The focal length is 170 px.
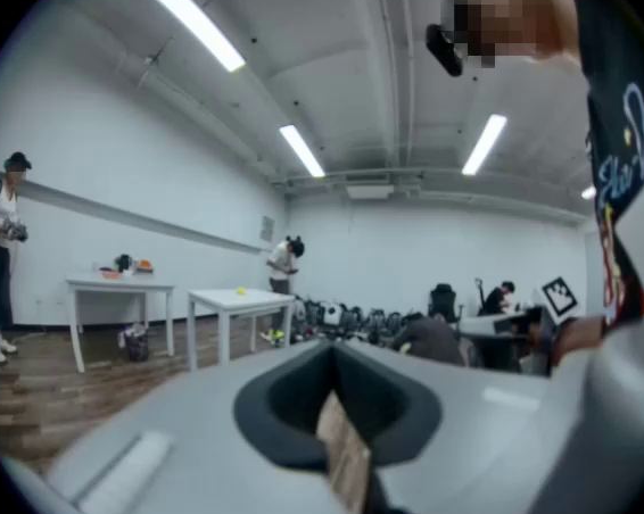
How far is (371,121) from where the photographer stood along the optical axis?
2288 mm

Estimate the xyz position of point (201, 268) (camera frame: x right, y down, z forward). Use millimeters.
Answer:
(-2081, 206, 2666)

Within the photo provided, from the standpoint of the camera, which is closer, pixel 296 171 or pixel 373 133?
pixel 373 133

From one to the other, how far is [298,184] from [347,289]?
273.0cm

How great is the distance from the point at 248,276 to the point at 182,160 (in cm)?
257.3

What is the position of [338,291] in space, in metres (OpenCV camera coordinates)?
(0.380, 0.809, 3.919)

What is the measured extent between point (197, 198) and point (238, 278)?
1.755m

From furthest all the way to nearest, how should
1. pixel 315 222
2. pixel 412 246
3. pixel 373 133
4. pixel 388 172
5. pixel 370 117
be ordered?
pixel 315 222 → pixel 412 246 → pixel 388 172 → pixel 373 133 → pixel 370 117

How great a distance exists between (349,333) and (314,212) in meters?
3.070

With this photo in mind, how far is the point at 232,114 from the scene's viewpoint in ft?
7.054

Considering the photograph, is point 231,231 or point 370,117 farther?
point 231,231

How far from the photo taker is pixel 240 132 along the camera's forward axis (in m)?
2.402

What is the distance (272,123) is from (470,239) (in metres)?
4.538

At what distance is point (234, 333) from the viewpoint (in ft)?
7.695

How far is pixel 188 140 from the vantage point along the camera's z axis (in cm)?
199.0

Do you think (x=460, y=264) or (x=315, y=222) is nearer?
(x=460, y=264)

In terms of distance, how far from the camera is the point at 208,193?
2.551 metres

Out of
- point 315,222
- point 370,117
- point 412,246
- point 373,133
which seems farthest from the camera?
point 315,222

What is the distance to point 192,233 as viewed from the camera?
2464 millimetres

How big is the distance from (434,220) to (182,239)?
4.847 m

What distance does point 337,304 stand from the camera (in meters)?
3.455

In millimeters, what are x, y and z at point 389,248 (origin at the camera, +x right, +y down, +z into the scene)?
(1506, -192, 3647)

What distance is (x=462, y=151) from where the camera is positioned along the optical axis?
2520 millimetres
